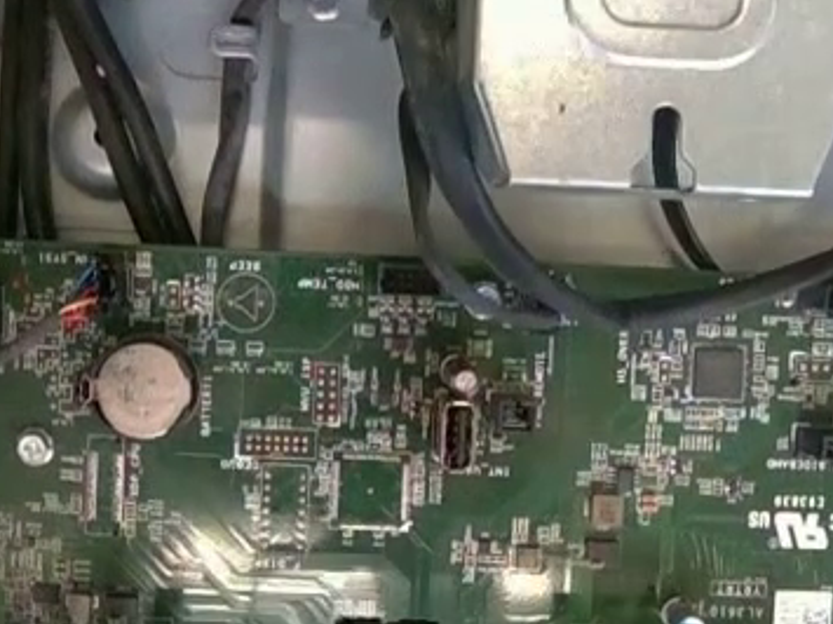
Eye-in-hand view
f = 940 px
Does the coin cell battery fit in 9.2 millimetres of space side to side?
no
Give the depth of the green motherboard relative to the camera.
201 millimetres
